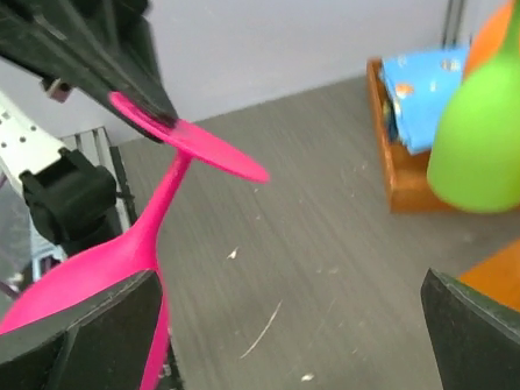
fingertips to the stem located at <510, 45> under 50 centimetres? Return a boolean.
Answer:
true
